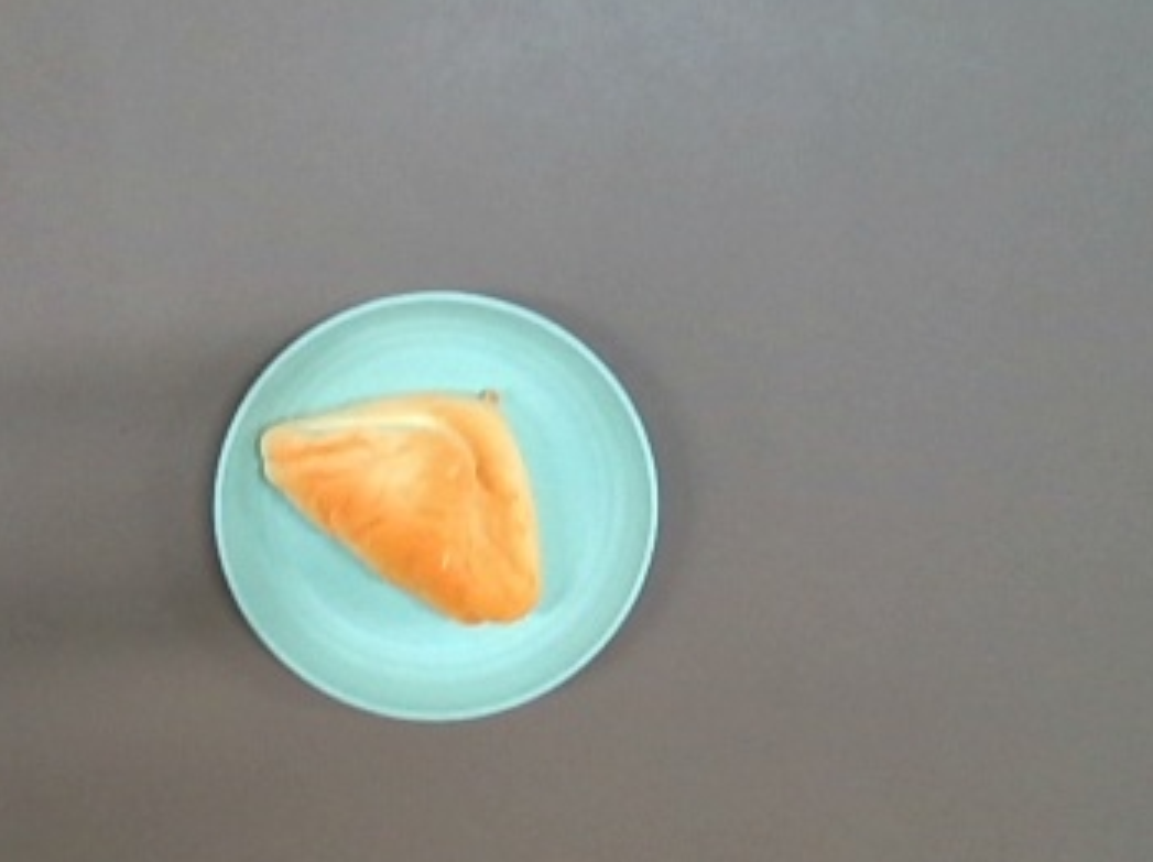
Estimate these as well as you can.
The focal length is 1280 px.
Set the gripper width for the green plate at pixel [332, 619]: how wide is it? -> Approximately 200 millimeters.
